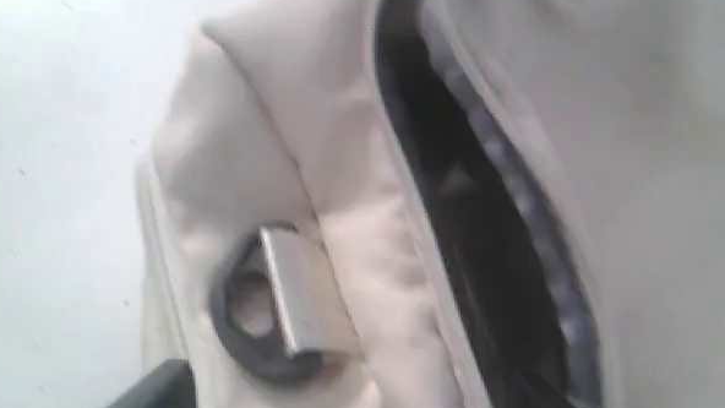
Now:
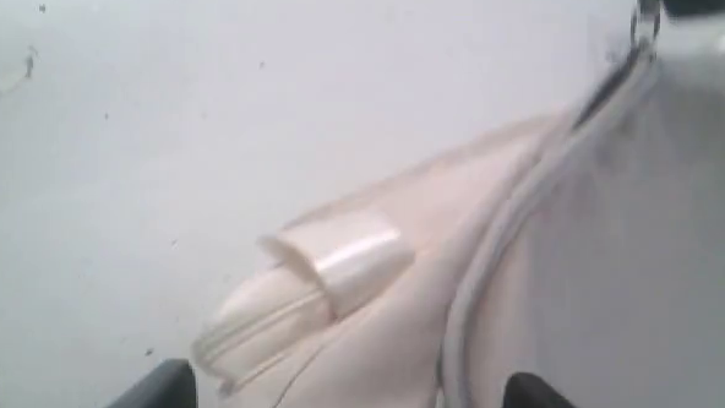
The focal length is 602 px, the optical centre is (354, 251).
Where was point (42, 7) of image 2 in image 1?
out of view
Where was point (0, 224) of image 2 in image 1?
out of view
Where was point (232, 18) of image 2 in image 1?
[150, 12]
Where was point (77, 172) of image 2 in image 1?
out of view
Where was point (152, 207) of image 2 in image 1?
[90, 264]
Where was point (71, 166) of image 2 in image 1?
out of view
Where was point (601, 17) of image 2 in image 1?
out of view
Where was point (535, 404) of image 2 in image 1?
on the gripper
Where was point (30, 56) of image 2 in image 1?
out of view
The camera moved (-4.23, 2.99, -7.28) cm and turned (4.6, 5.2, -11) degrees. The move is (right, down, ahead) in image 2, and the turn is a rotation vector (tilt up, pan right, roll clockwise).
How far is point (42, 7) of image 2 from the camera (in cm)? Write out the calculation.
Same point in image 1: out of view, so can't triangulate
Estimated depth ≈ 42.6 cm
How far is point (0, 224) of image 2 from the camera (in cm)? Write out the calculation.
Same point in image 1: out of view, so can't triangulate
Estimated depth ≈ 35.5 cm
